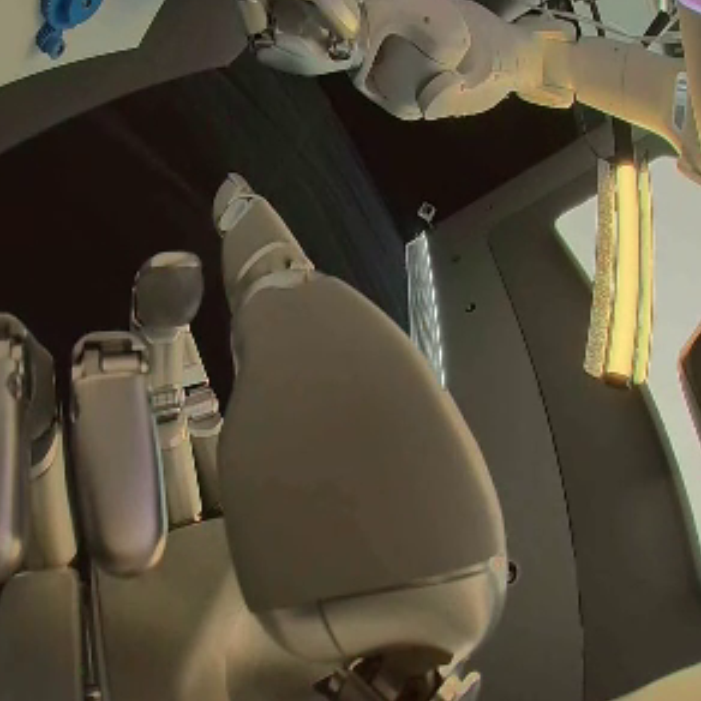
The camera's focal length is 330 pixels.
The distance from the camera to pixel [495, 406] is 6 feet.
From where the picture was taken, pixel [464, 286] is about 8 feet away.
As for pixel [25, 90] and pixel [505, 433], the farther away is pixel [505, 433].
